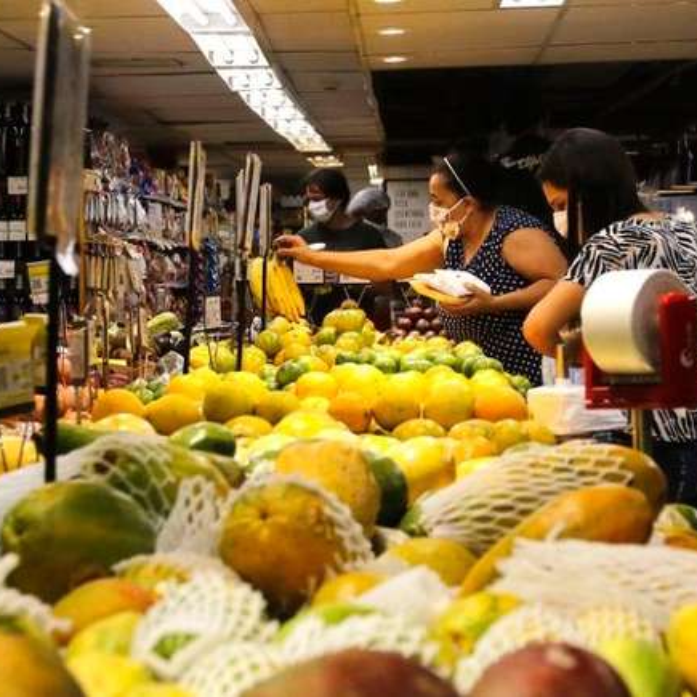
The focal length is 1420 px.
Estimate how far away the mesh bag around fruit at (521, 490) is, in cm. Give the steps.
Edges: (426, 535), (621, 447)
Actual size: about 24.7 cm
Apparent size = sqrt((621 - 426)^2 + (535 - 447)^2) = 214 px
Distance = focal length * actual size / apparent size = 1420 * 24.7 / 214 = 163.9 cm
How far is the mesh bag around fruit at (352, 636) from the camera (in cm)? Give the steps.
Edges: (277, 645), (427, 644)
Actual size: about 11.3 cm
Apparent size = sqrt((427 - 277)^2 + (645 - 644)^2) = 150 px
Distance = focal length * actual size / apparent size = 1420 * 11.3 / 150 = 107.0 cm
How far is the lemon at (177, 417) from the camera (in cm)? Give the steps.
Edges: (150, 424), (200, 401)
Actual size: about 11.1 cm
Apparent size = sqrt((200 - 150)^2 + (424 - 401)^2) = 55 px
Distance = focal length * actual size / apparent size = 1420 * 11.1 / 55 = 286.6 cm
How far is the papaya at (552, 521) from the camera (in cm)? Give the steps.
Edges: (471, 566), (657, 513)
Actual size: about 19.0 cm
Apparent size = sqrt((657 - 471)^2 + (566 - 513)^2) = 193 px
Distance = focal length * actual size / apparent size = 1420 * 19.0 / 193 = 139.8 cm
